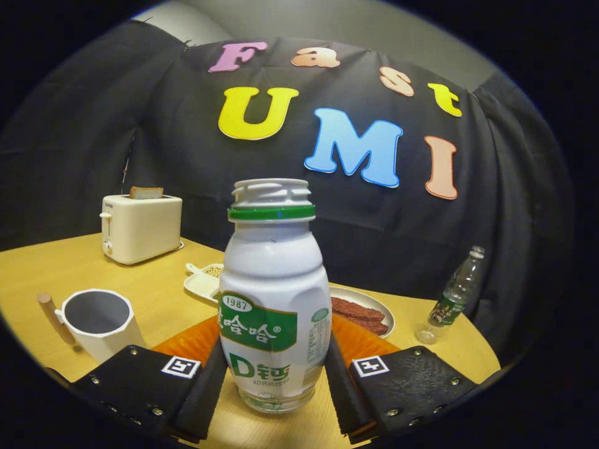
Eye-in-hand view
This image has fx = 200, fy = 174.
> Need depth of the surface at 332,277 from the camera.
It's about 0.722 meters away.
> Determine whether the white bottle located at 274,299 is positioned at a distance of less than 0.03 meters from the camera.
no
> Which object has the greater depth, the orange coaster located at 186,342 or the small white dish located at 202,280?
the small white dish
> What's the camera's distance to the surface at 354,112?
It's roughly 0.671 meters from the lens.
